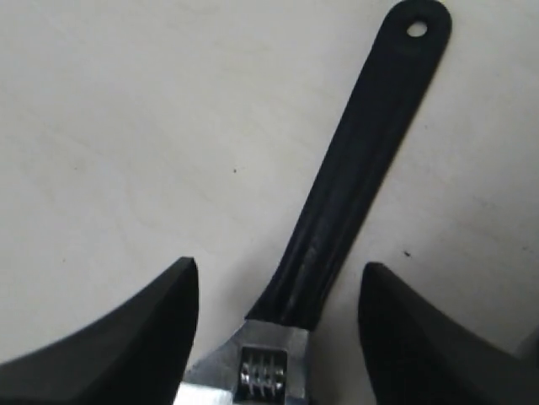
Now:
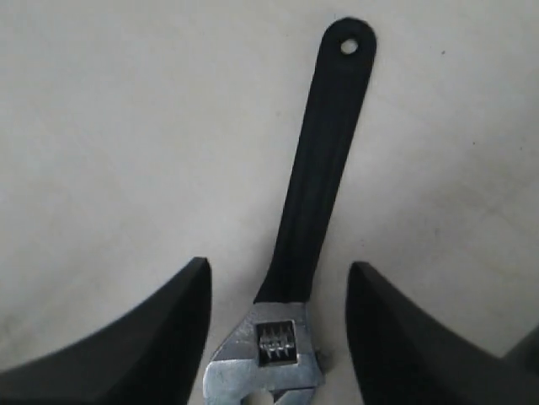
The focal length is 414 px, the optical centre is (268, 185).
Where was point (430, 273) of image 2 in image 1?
out of view
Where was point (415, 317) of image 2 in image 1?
on the gripper
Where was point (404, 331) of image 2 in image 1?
on the gripper
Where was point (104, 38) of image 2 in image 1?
out of view
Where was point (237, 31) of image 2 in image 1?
[17, 174]
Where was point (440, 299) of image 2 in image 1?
out of view
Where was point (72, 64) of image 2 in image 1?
out of view
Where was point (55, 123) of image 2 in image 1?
out of view
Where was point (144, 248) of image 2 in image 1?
out of view
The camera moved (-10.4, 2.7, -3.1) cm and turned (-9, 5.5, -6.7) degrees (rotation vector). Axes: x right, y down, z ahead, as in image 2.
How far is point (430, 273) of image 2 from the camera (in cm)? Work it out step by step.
In image 1: out of view, so can't triangulate
Estimated depth ≈ 17.3 cm
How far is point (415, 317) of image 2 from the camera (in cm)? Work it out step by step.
In image 1: it moves with the camera, so can't triangulate
Estimated depth ≈ 8.6 cm
